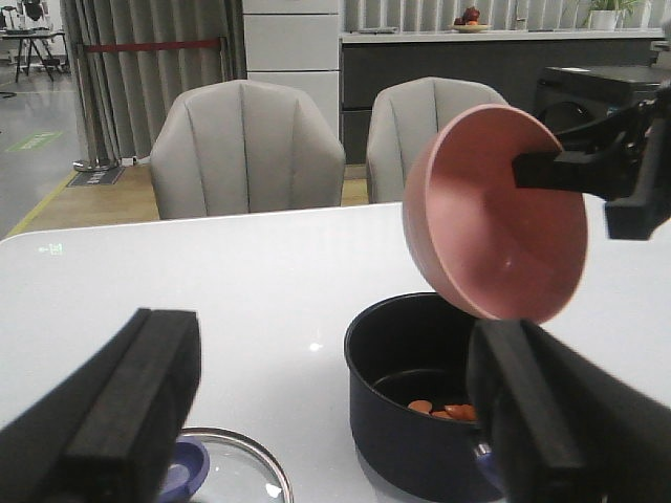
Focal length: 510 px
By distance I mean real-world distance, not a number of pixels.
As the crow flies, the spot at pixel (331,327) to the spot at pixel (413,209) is 32.2cm.
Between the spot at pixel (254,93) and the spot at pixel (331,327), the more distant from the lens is the spot at pixel (254,93).
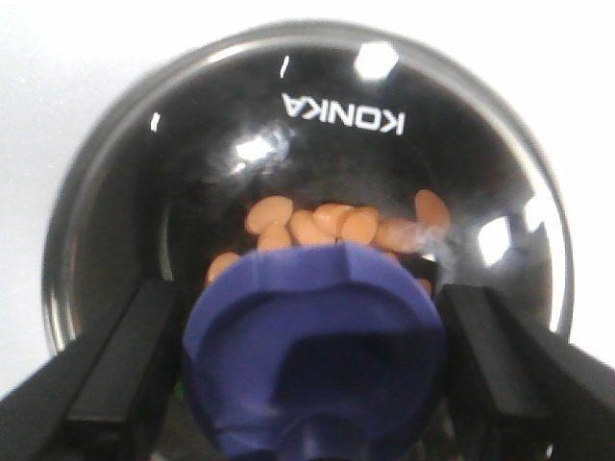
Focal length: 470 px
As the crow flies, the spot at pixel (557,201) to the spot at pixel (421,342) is 11.1cm.
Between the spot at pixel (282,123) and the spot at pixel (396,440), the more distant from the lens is the spot at pixel (282,123).
